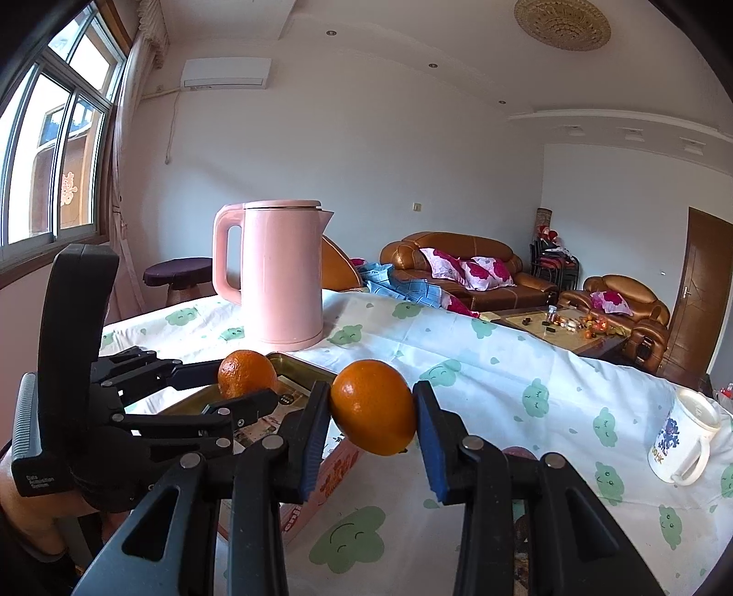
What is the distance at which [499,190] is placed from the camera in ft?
10.845

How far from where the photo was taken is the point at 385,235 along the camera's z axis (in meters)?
2.816

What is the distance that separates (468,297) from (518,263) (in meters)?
1.661

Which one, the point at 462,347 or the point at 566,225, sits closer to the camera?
the point at 462,347

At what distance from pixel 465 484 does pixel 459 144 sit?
3.634m

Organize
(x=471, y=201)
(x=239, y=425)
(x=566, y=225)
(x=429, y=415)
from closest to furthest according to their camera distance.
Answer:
(x=429, y=415)
(x=239, y=425)
(x=471, y=201)
(x=566, y=225)

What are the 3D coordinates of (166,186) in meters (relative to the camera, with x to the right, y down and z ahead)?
(-1.731, -1.098, 1.734)

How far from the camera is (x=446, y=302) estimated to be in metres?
1.619

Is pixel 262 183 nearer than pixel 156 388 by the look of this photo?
No

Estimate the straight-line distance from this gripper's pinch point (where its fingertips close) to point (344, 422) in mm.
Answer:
28

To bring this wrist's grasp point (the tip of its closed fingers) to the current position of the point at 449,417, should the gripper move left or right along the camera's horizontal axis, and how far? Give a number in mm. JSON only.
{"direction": "right", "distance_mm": 25}

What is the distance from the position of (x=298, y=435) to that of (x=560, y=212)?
4845mm

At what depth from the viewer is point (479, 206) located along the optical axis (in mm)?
3234

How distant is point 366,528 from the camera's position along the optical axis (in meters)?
0.169

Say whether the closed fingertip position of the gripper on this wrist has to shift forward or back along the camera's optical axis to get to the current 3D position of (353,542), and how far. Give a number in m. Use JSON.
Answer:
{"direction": "forward", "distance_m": 0.026}

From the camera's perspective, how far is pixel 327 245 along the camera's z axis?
1487 millimetres

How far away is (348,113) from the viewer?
7.256ft

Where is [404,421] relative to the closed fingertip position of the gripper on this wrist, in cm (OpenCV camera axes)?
(1.2, 0.3, -2.9)

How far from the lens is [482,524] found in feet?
0.145

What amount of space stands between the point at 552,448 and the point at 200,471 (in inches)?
13.11

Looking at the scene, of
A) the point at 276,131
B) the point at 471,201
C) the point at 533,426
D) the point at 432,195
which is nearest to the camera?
the point at 533,426

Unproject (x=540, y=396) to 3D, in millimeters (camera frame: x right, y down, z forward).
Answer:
(241, 114, 334)

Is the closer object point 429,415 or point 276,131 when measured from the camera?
point 429,415

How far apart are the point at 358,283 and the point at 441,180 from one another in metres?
2.243

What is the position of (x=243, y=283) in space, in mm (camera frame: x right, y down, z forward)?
(-202, -52, 417)

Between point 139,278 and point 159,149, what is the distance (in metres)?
1.144

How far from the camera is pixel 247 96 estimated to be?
1756mm
